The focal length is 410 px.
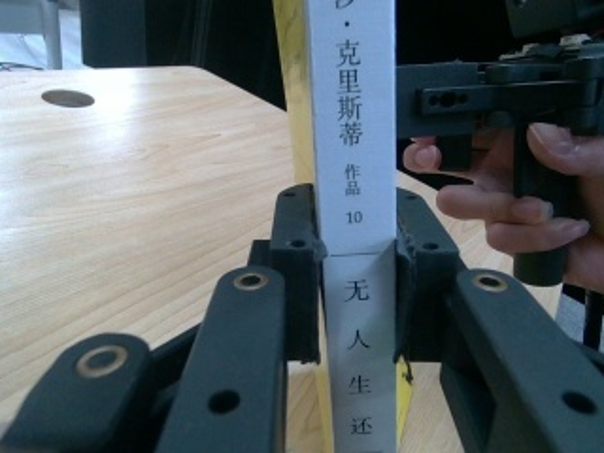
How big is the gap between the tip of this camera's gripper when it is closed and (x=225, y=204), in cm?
26.1

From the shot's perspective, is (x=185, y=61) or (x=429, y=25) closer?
(x=429, y=25)

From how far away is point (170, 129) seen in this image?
1.484ft

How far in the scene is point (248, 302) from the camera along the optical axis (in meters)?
0.070

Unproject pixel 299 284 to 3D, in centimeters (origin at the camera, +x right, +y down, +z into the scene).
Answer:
(0.0, 1.2, 8.3)

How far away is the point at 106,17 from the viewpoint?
175.7 cm

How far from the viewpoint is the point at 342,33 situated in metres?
0.078

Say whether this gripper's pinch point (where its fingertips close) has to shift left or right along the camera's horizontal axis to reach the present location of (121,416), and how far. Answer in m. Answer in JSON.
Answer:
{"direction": "left", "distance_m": 0.032}

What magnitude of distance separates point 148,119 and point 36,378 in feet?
1.059

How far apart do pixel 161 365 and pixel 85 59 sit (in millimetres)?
2271

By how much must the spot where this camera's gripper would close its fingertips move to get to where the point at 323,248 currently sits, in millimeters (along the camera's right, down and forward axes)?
(-5, 9, -20)

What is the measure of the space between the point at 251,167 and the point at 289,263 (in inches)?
13.95

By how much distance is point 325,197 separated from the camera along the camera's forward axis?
87mm

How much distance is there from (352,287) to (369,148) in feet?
0.099

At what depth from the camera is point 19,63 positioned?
1878 mm

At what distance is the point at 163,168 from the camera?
0.380 meters

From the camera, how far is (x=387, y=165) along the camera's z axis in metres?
0.083

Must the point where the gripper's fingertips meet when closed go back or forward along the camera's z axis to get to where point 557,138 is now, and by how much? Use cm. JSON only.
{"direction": "forward", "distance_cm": 6.5}

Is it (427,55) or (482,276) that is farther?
(427,55)

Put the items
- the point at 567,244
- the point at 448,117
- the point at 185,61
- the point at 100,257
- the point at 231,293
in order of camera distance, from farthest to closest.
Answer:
the point at 185,61 → the point at 100,257 → the point at 567,244 → the point at 448,117 → the point at 231,293

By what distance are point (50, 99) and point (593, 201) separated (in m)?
0.491

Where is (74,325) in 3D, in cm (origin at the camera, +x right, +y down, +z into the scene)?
(-12.2, 5.3, 22.5)

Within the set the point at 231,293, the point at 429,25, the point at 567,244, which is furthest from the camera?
the point at 429,25

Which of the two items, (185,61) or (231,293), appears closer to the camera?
(231,293)

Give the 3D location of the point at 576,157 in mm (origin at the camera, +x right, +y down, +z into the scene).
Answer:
(122, -31, 176)

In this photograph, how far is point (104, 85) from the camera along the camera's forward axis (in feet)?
1.654

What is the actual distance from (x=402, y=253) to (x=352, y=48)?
0.137 feet
